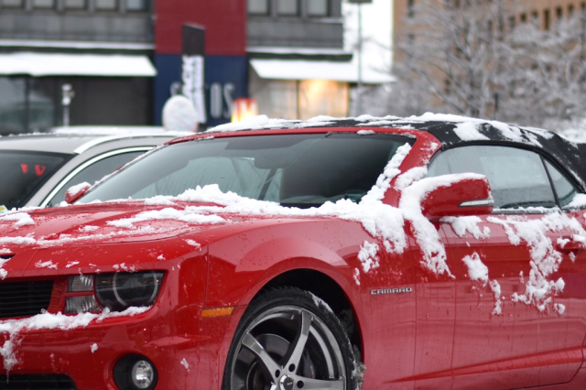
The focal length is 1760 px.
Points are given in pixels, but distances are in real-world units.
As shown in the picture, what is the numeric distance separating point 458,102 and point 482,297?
2193 inches

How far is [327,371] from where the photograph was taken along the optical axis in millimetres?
6395

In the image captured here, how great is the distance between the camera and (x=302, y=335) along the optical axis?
20.7 ft

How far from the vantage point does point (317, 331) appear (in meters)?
6.38

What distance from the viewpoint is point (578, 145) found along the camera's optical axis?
8502mm

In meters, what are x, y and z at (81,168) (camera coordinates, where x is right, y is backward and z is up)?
(-1.13, -9.45, 0.14)

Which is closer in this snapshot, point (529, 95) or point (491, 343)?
point (491, 343)

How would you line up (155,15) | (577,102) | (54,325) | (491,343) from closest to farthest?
(54,325) → (491,343) → (577,102) → (155,15)

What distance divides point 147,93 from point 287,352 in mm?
64383

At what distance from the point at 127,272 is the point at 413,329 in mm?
1274

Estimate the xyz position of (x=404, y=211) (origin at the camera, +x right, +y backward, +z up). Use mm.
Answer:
(433, -6904, -66)

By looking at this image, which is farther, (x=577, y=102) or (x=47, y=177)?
(x=577, y=102)

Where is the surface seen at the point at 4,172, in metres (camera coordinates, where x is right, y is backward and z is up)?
(-1.56, -9.50, 0.12)

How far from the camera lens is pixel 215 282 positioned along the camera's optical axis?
606 centimetres

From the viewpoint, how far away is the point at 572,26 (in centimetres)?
7282

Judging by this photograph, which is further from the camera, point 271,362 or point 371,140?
point 371,140

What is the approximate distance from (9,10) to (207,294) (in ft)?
212

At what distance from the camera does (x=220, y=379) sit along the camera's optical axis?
238 inches

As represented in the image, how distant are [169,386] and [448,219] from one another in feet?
5.38

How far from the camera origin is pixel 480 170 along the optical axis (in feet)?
25.3

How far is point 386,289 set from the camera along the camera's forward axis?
262 inches

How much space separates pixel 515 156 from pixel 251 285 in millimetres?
2187

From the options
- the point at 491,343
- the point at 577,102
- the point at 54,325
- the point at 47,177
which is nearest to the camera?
the point at 54,325
